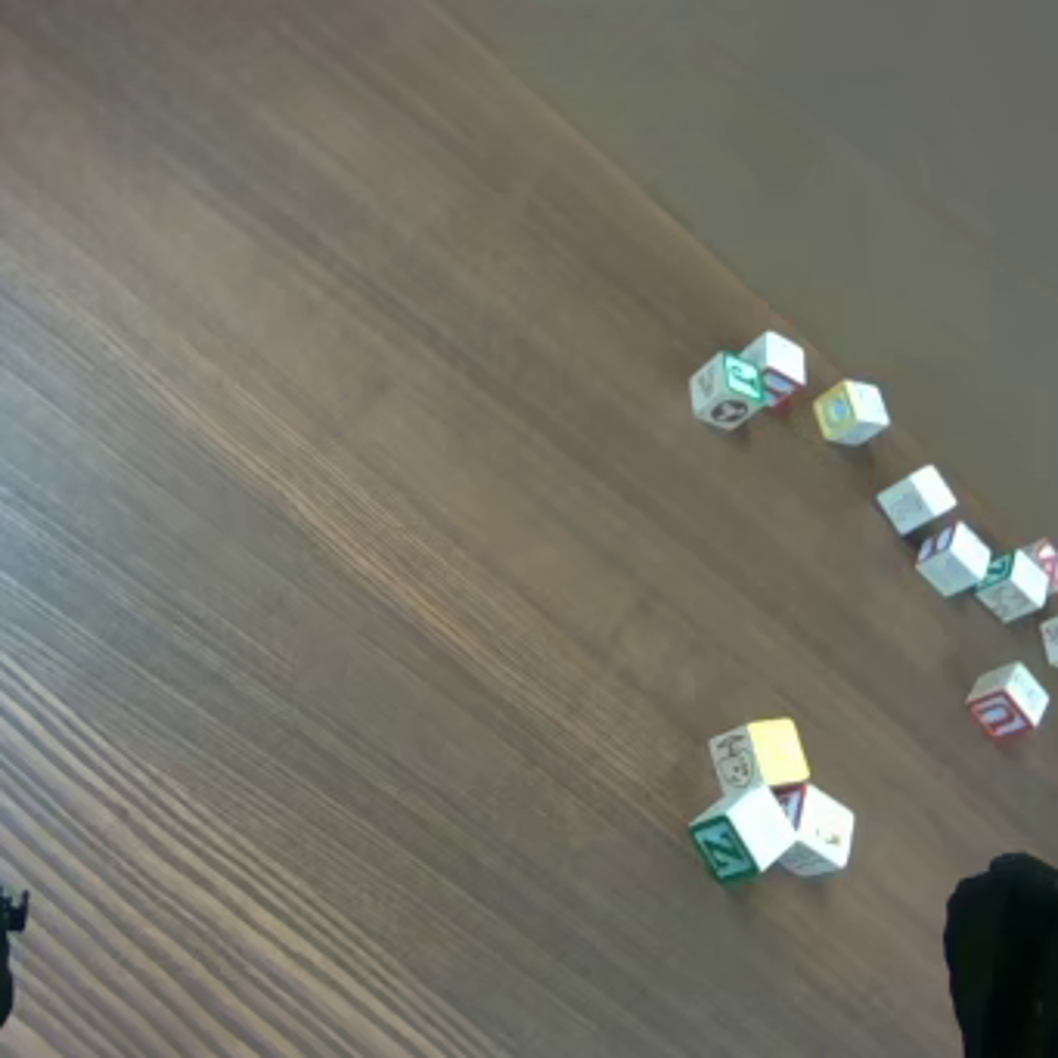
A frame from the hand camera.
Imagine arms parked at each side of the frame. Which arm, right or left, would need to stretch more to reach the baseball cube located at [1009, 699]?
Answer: left
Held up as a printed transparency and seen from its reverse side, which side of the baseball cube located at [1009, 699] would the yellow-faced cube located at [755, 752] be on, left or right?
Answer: right
